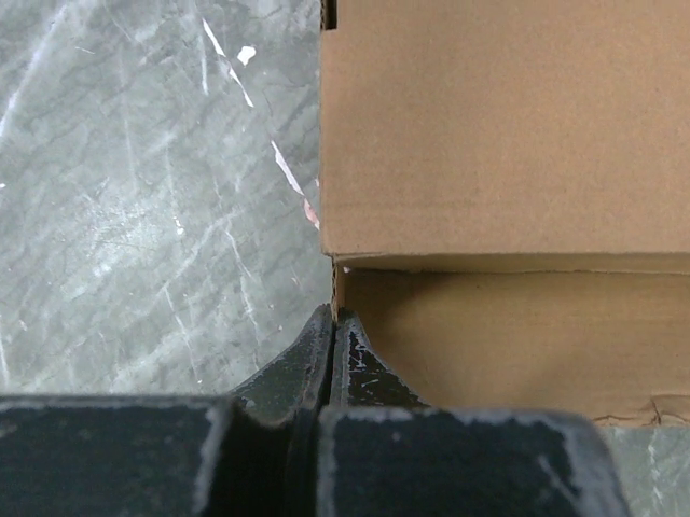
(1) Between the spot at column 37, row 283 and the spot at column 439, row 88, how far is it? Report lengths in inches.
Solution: I'd say 6.9 inches.
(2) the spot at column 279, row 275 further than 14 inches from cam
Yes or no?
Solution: No.
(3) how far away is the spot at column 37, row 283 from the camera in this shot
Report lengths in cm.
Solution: Close to 19.2 centimetres.
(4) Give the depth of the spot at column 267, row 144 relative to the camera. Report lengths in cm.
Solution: Its depth is about 18.8 centimetres.
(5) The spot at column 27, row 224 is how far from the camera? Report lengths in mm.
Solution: Looks like 193 millimetres.
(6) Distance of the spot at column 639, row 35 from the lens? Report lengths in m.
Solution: The spot at column 639, row 35 sits about 0.121 metres away.
